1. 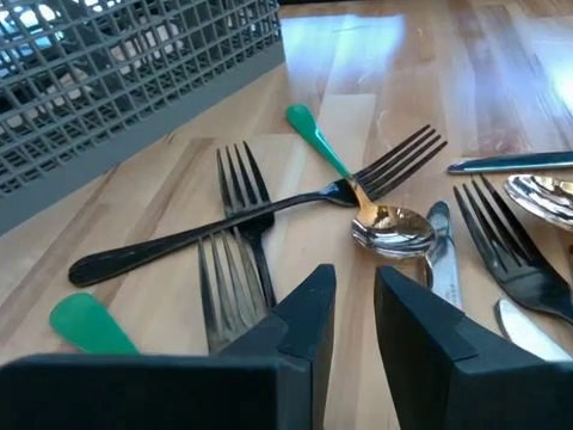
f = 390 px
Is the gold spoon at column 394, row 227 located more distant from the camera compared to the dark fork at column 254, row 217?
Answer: no
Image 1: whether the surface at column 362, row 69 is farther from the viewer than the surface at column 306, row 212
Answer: yes
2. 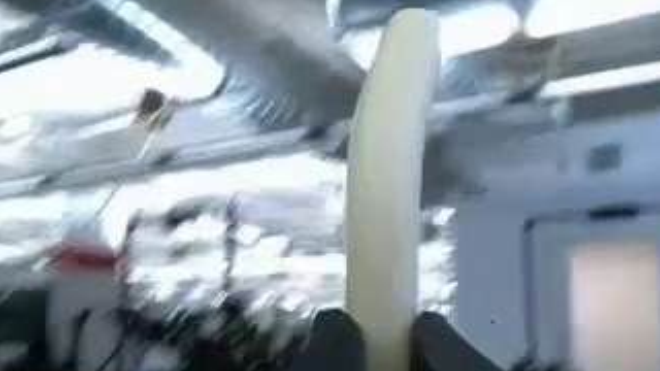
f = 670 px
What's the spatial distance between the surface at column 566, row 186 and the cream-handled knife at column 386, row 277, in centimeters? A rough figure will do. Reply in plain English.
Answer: The distance is about 472 cm.
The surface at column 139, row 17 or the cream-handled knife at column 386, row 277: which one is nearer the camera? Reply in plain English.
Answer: The cream-handled knife at column 386, row 277 sits closer.
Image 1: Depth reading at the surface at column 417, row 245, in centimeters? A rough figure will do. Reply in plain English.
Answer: It's 17 cm away.
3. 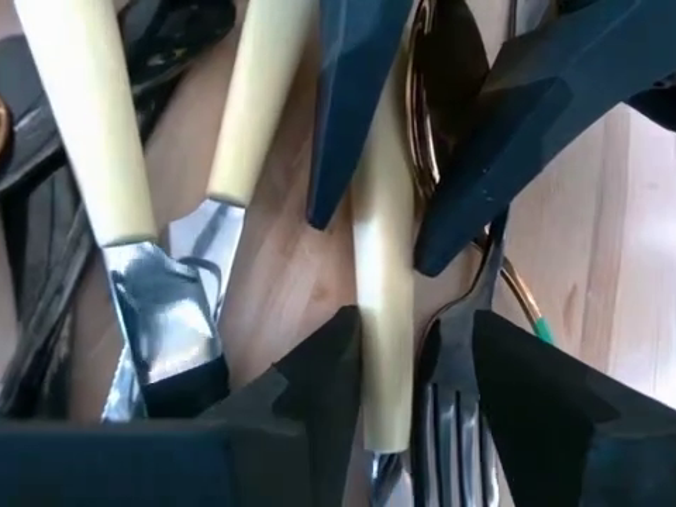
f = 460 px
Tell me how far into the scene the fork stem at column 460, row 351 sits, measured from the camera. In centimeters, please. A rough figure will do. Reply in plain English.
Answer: It's roughly 12 cm from the lens.
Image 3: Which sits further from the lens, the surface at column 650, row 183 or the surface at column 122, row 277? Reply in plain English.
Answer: The surface at column 650, row 183 lies farther out.
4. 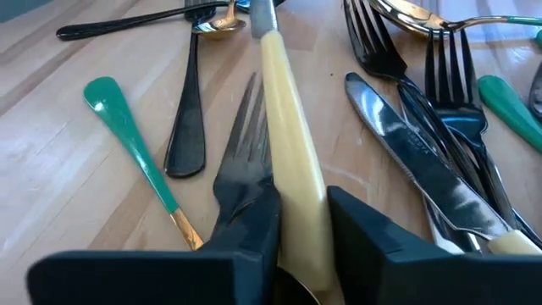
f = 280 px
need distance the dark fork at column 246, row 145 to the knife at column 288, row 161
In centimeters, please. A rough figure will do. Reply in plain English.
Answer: Around 3 cm, point to point.
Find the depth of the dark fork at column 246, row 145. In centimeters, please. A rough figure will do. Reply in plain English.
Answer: Depth: 13 cm.
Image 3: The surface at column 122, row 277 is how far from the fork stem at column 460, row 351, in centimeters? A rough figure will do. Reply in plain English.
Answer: I'd say 8 cm.
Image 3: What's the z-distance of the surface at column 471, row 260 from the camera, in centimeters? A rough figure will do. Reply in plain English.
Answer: Close to 13 cm.
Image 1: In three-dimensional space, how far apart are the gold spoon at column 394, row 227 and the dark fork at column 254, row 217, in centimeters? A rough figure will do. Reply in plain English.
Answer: Best guess: 8 cm.
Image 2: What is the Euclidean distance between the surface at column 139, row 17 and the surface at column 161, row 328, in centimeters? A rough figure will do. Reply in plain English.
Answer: roughly 164 cm
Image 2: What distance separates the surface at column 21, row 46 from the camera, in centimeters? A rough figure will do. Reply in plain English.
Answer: 419 cm.
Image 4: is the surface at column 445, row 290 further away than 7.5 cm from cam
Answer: no
